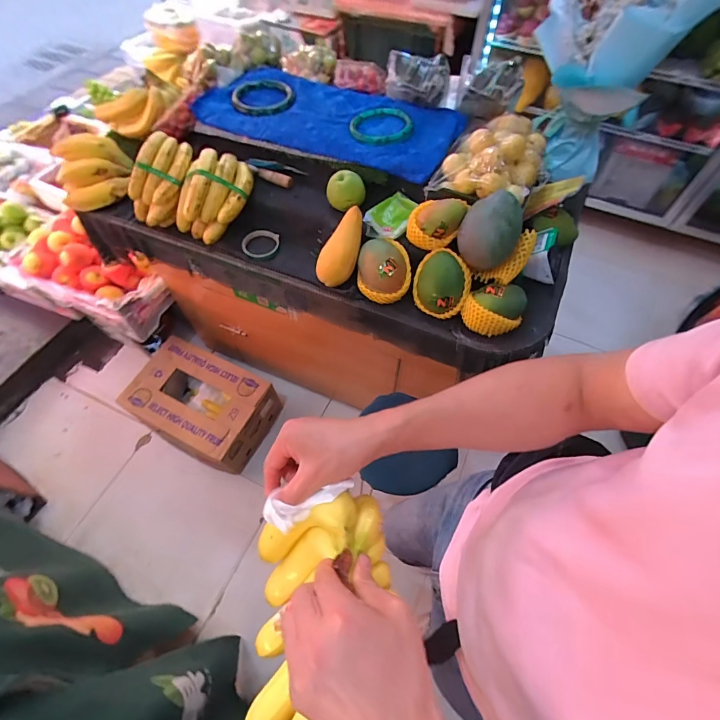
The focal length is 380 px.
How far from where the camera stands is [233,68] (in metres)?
1.070

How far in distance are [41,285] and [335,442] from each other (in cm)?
160.3

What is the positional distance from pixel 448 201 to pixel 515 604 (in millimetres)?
744

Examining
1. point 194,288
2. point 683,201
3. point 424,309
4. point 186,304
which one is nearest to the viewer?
point 424,309

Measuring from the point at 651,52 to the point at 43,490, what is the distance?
7.443 ft

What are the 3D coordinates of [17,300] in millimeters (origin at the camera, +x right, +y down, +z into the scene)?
(-1697, -294, 1878)

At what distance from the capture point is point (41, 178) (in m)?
1.686

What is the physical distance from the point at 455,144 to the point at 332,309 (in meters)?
0.504

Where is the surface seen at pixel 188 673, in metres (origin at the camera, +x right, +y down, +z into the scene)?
(-0.362, 0.664, 0.803)

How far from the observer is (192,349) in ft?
5.008

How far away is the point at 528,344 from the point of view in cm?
77.8

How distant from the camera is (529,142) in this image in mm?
829

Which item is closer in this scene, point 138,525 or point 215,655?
point 215,655

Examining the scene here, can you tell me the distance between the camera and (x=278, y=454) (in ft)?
1.245

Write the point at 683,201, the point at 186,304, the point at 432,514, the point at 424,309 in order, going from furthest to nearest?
1. the point at 683,201
2. the point at 186,304
3. the point at 424,309
4. the point at 432,514

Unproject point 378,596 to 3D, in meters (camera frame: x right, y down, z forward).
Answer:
(0.014, 0.180, 0.288)

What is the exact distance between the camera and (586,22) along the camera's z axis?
2.776ft

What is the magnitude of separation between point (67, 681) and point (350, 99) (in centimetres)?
136.9

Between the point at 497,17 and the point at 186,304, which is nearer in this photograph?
the point at 186,304

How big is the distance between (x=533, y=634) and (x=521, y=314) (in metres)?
0.614

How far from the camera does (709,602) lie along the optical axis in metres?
0.185

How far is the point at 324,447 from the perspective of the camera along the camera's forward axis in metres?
0.358

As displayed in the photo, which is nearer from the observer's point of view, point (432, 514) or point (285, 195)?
point (432, 514)
